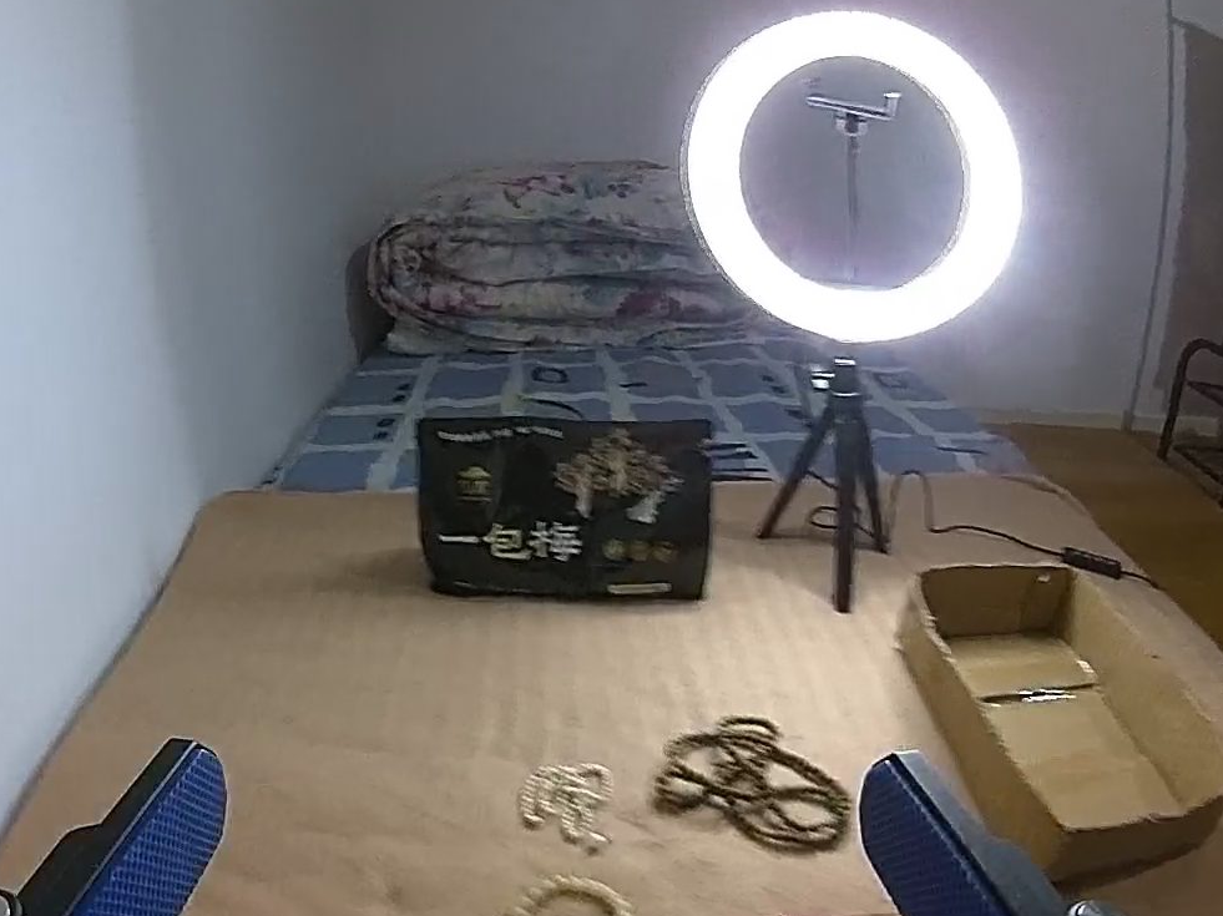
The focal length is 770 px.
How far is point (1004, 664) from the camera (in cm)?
50.2
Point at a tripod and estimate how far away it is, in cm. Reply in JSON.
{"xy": [852, 185], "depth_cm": 49.4}
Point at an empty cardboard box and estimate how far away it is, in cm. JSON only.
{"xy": [1064, 708], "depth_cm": 45.3}
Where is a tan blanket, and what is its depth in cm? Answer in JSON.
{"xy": [347, 745], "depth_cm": 47.9}
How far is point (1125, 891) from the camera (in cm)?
31.5
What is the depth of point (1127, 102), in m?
1.388
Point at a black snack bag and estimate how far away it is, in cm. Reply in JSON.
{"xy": [567, 527], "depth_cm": 60.9}
